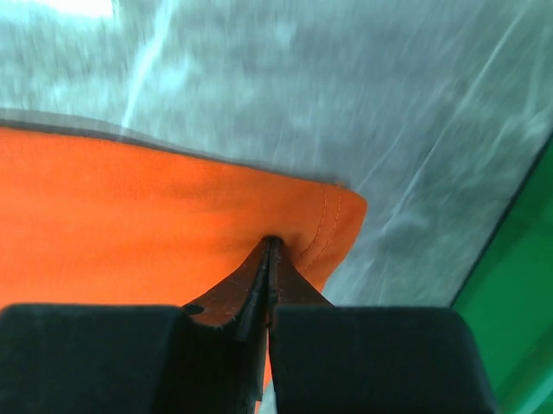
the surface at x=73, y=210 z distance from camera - 12.3 centimeters
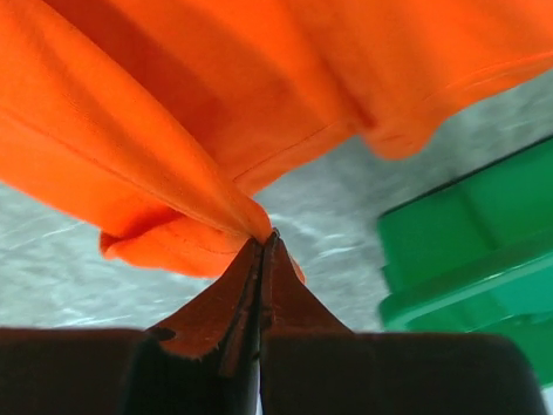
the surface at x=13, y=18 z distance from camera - 12.7 centimeters
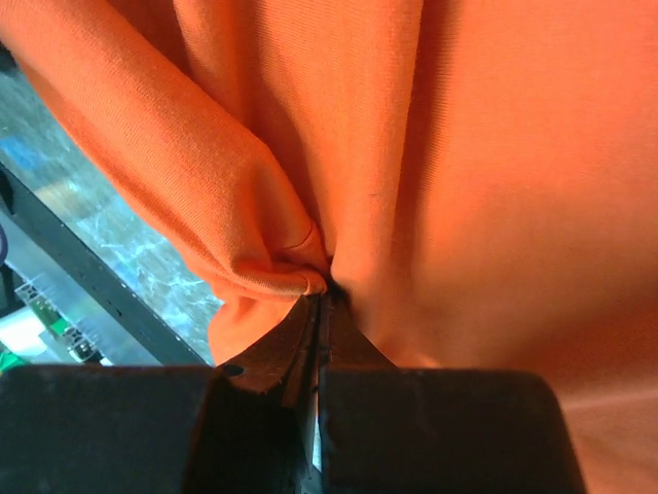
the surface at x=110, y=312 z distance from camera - 42.0 centimeters
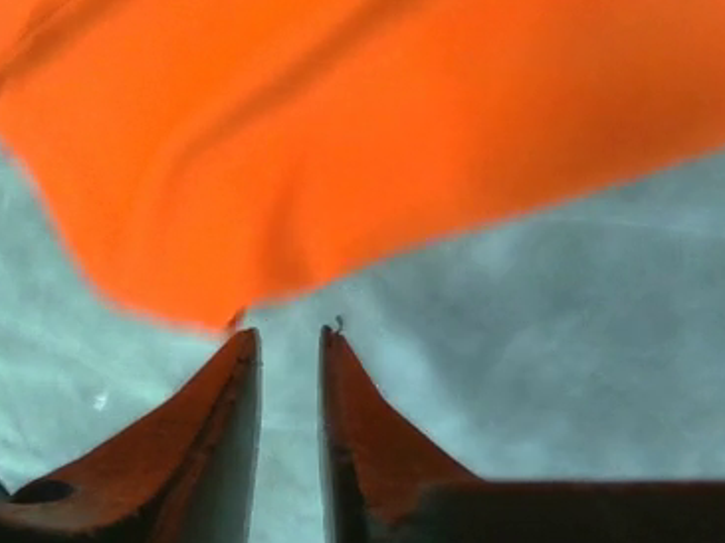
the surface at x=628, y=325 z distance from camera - 17.3 centimeters
